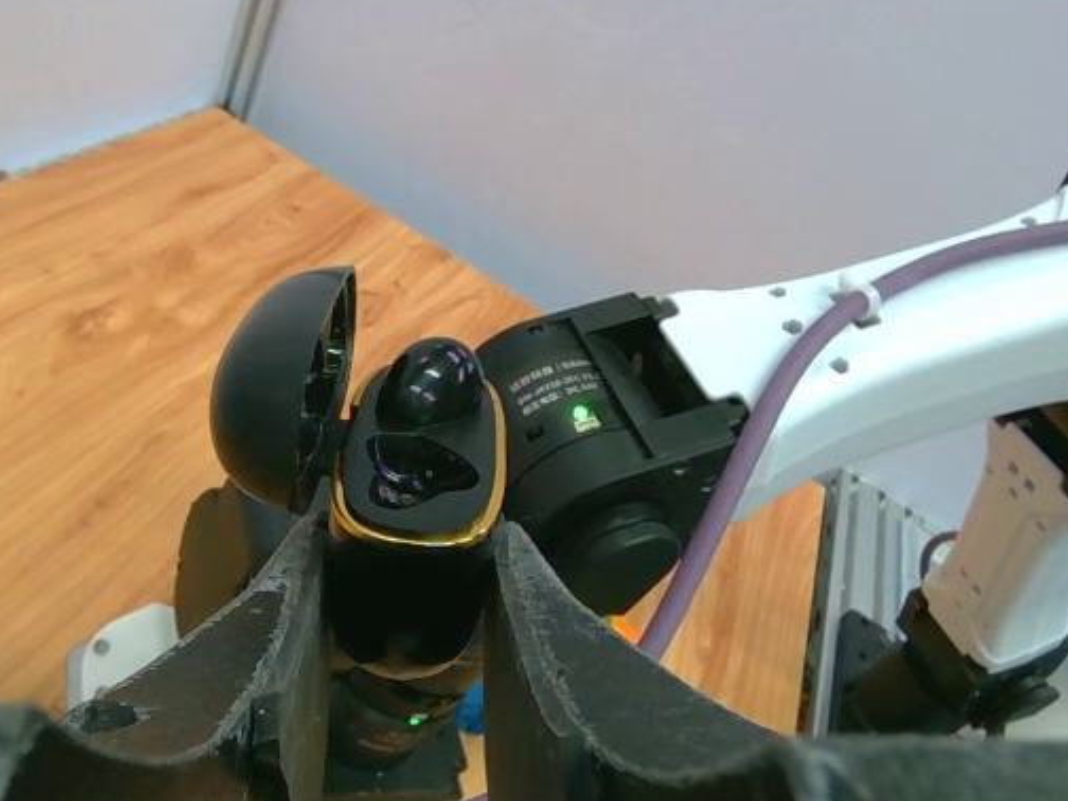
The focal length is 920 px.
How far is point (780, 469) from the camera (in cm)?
27.6
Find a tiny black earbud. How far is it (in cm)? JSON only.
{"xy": [433, 386], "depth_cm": 11.5}
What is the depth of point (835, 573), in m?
0.767
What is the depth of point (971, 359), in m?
0.278
